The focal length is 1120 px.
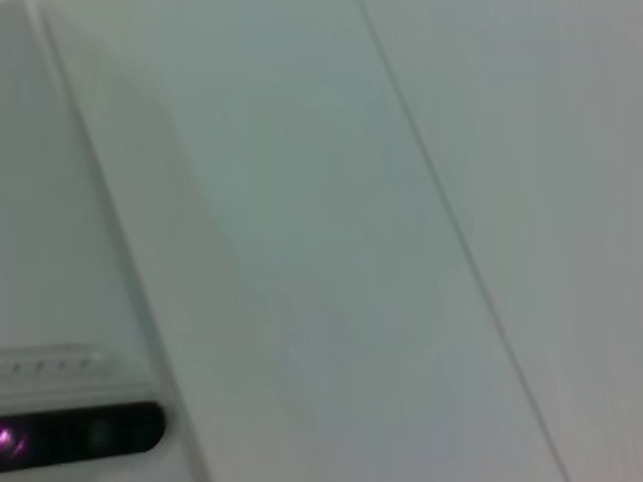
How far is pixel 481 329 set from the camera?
73.7cm

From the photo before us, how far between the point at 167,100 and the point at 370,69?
1.163 ft

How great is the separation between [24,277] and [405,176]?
0.824m

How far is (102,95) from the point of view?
4.543ft

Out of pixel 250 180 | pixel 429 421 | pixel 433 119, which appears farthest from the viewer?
pixel 250 180

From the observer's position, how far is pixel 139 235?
140.9 centimetres

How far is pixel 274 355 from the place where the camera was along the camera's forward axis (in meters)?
1.030

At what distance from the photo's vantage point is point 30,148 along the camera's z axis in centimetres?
148.5

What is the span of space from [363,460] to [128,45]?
572 mm

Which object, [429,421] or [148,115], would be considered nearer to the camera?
[429,421]

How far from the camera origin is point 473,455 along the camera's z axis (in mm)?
789

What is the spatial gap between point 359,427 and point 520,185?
333 mm

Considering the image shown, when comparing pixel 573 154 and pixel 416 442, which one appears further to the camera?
pixel 416 442

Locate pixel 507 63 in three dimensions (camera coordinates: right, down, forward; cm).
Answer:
(10.5, -10.1, 64.1)

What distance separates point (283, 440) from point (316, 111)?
0.425 meters

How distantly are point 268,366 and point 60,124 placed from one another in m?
0.579

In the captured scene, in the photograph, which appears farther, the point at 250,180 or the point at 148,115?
the point at 148,115

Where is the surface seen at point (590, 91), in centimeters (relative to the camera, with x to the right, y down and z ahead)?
(13.9, -7.8, 59.0)

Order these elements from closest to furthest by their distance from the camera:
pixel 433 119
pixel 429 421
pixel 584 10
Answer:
pixel 584 10
pixel 433 119
pixel 429 421

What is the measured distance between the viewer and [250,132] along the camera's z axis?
940 mm

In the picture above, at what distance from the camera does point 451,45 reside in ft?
2.229

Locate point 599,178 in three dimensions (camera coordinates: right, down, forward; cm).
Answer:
(14.7, -3.4, 60.4)

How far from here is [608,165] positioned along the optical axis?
0.595 meters
